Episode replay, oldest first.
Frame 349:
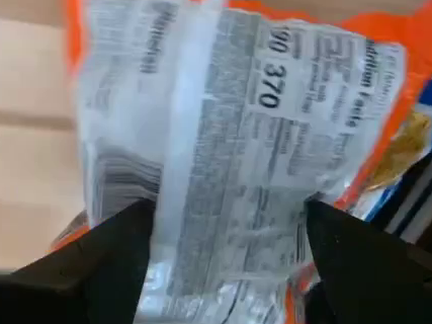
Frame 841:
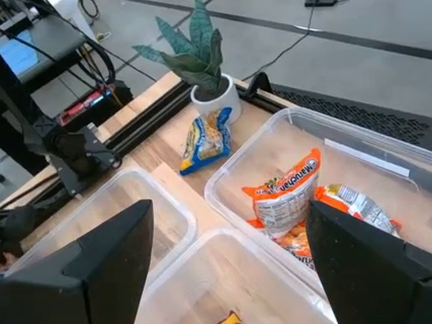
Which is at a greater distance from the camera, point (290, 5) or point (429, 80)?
point (290, 5)
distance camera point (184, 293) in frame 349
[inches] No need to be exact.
roughly 4 in
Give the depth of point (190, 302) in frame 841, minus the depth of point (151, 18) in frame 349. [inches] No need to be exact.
15 in
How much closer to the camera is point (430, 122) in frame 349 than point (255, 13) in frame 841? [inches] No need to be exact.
120 in
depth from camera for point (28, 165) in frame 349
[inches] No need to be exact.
roughly 6 in
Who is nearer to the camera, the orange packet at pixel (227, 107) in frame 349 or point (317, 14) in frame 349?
the orange packet at pixel (227, 107) in frame 349
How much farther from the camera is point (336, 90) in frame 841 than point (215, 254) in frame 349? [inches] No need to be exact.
80 in
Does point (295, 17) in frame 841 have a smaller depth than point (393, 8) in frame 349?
no
